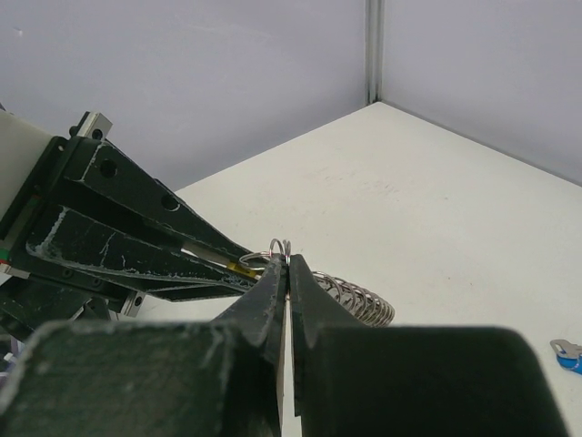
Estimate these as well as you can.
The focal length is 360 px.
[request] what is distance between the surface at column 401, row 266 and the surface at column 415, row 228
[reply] 7.9 centimeters
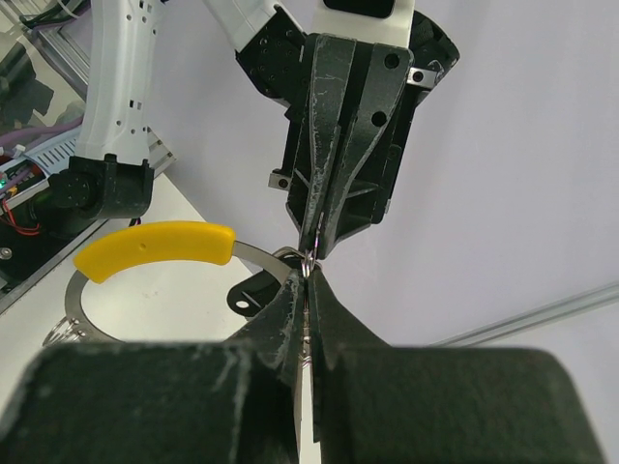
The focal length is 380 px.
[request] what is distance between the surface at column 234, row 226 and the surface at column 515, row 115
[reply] 57.7 centimeters
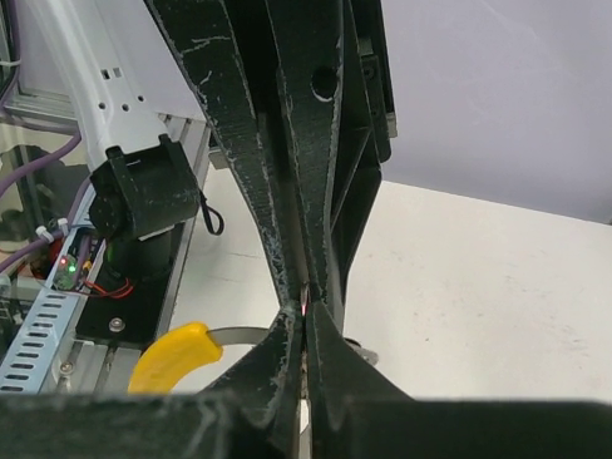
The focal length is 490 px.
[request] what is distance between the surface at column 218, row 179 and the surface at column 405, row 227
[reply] 26.1 centimeters
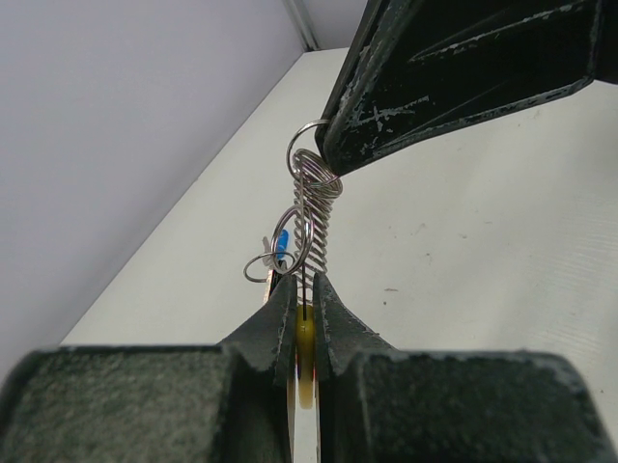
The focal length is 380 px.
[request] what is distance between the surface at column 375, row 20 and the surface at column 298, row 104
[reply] 66.0 centimeters
